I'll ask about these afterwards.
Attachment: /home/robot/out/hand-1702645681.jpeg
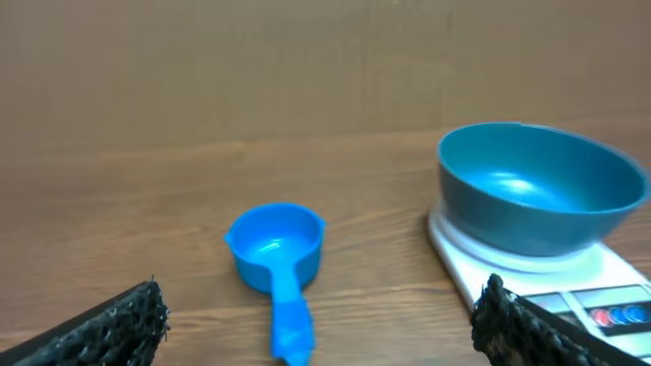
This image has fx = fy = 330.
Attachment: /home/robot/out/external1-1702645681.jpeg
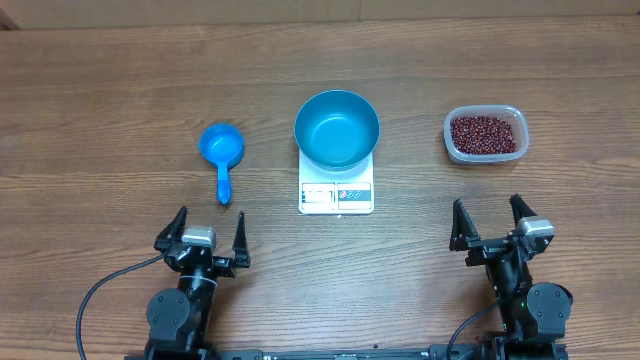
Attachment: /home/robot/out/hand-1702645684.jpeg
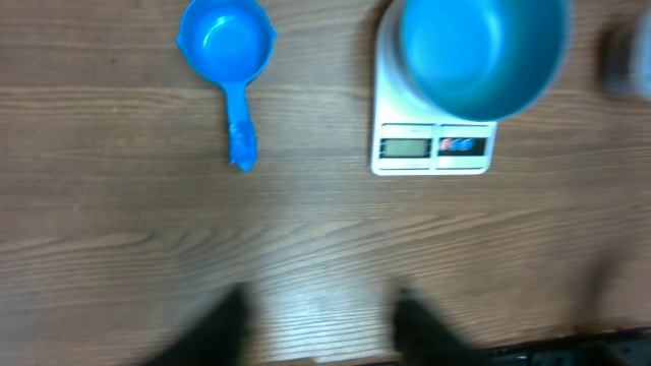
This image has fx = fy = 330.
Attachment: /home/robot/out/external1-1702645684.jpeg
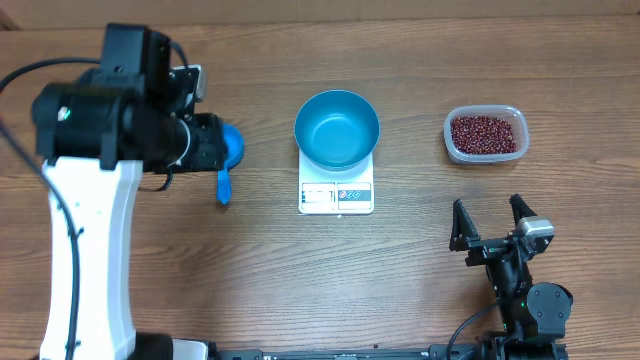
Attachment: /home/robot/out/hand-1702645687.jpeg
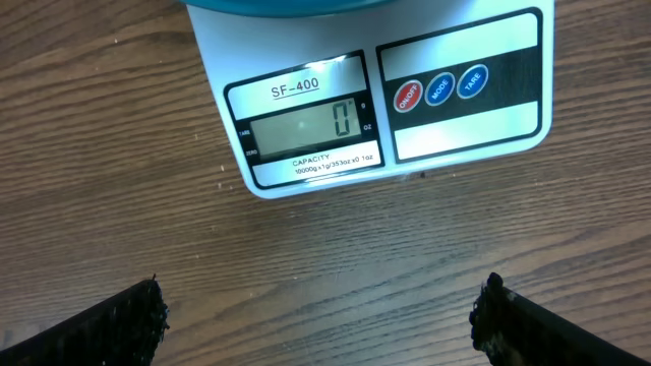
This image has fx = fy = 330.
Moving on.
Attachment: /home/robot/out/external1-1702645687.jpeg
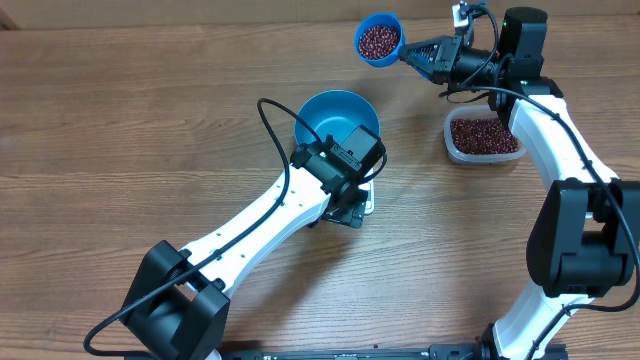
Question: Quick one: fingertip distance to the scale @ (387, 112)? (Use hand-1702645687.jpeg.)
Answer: 0.095 m

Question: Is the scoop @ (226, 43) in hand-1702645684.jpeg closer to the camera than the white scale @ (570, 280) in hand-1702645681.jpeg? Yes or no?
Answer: No

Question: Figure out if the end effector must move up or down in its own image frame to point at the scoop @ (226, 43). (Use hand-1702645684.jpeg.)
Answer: Up

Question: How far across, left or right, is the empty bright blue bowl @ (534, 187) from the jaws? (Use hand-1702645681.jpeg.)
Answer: Right 0.231 m

